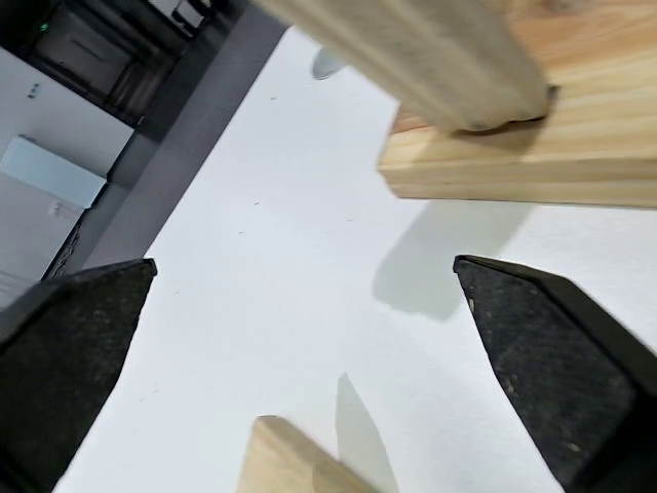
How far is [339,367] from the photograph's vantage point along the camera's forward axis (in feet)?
0.523

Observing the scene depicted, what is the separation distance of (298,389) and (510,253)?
0.125 meters

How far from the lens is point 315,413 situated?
0.157m

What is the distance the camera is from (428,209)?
6.43 inches

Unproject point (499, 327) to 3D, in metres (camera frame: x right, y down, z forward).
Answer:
(0.042, 0.016, 0.075)

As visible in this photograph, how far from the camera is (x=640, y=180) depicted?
9.9 centimetres

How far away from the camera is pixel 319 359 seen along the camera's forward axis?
0.557 feet

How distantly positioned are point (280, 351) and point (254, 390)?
2.9 centimetres

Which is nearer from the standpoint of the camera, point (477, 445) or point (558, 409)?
point (558, 409)

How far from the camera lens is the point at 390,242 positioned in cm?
17.0

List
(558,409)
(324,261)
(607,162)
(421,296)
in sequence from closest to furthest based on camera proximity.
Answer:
(558,409), (607,162), (421,296), (324,261)

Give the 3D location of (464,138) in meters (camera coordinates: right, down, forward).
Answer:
(0.062, -0.055, 0.140)

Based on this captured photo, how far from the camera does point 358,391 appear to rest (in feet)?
0.482

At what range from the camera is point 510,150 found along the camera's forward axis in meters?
0.122

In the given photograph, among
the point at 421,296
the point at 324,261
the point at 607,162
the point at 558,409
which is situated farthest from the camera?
the point at 324,261

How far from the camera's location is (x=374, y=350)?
0.151 meters

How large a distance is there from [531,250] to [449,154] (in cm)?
5.5

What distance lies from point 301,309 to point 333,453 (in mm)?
80

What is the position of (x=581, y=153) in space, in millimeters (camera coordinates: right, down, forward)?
(86, -36, 104)

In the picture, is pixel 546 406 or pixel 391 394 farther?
pixel 391 394

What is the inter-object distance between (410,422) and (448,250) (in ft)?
0.253

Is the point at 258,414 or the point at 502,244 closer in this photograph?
the point at 502,244

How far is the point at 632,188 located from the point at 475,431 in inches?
3.88
